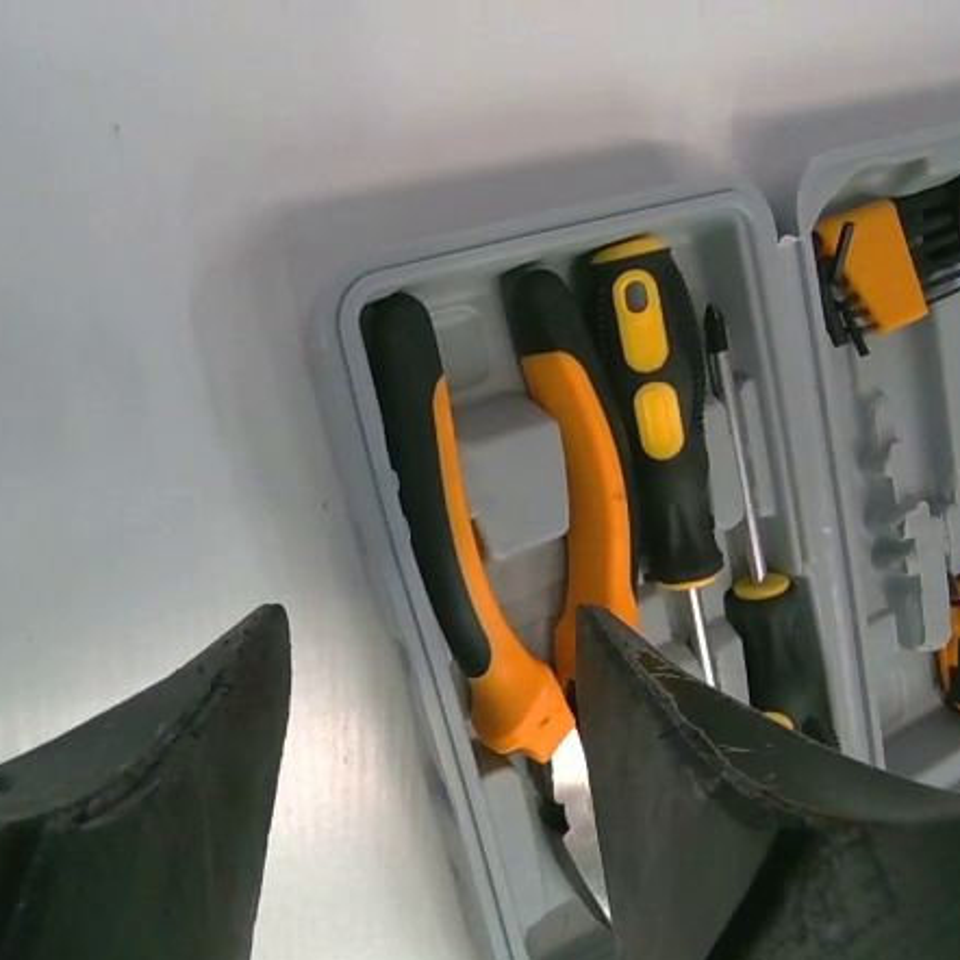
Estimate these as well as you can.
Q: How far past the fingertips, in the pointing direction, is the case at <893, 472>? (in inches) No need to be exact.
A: 4 in along the approach axis.
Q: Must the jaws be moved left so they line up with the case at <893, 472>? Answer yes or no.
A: No
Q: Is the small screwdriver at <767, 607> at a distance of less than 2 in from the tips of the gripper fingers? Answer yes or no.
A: No
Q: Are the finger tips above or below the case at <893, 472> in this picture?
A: In the picture, the finger tips are below the case at <893, 472>.
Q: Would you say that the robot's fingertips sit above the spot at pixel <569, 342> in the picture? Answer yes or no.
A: No.
